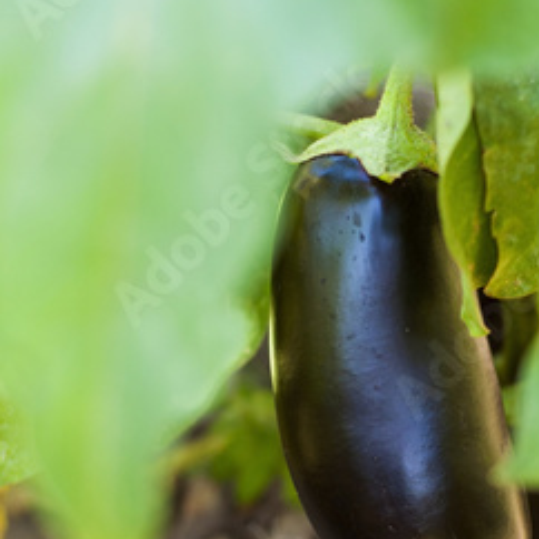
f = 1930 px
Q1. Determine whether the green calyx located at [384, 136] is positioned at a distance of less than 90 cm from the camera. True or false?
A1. True

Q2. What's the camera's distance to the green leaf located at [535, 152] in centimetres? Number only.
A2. 60.2

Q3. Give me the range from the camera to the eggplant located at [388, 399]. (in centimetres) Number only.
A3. 65.4

